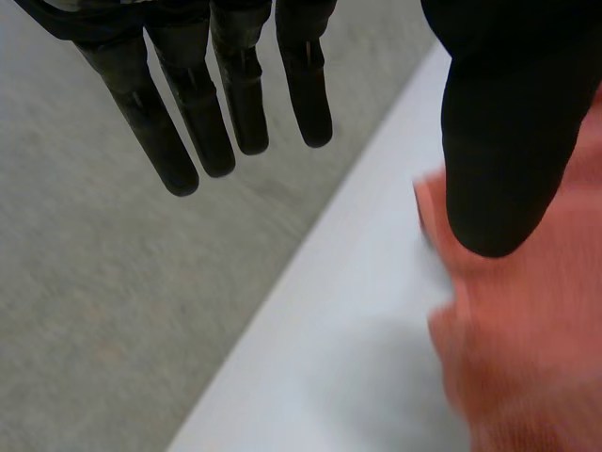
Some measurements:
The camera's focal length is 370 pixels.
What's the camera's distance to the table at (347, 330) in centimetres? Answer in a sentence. Measured from the camera, the table at (347, 330) is 36.9 centimeters away.
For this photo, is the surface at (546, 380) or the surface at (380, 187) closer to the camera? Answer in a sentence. The surface at (546, 380) and the surface at (380, 187) differ in depth, and the closer of them is the surface at (546, 380).
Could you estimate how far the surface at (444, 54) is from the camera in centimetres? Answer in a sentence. Relative to the camera, the surface at (444, 54) sits at a depth of 72.1 centimeters.
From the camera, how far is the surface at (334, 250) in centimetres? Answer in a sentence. The distance from the camera to the surface at (334, 250) comes out to 52.1 centimeters.
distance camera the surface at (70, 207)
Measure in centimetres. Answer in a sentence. Seen from the camera, the surface at (70, 207) lies at a depth of 50.3 centimeters.
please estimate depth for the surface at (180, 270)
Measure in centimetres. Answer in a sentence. The range from the camera to the surface at (180, 270) is 55.8 centimeters.
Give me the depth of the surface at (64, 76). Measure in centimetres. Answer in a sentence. Seen from the camera, the surface at (64, 76) lies at a depth of 51.3 centimeters.
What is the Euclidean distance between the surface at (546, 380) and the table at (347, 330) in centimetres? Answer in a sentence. The real-world distance between the surface at (546, 380) and the table at (347, 330) is approximately 21.3 centimeters.
